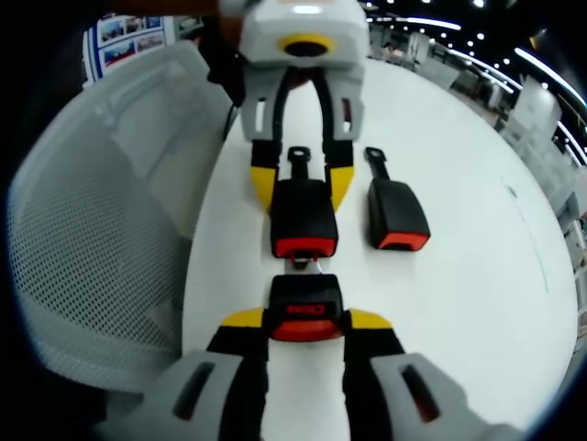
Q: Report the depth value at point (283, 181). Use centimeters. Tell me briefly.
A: Point (283, 181) appears at a camera distance of 17.4 cm.
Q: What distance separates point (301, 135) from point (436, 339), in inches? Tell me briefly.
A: The estimated distance from point (436, 339) to point (301, 135) is 11.8 in.
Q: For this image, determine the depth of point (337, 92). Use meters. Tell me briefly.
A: The distance from the camera to point (337, 92) is 0.116 m.
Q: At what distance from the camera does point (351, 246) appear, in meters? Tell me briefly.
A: The distance between the lens and point (351, 246) is 0.166 m.
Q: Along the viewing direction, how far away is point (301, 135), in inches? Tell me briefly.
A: Point (301, 135) is at a depth of 10.4 in.
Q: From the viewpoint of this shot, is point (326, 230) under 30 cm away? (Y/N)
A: Y
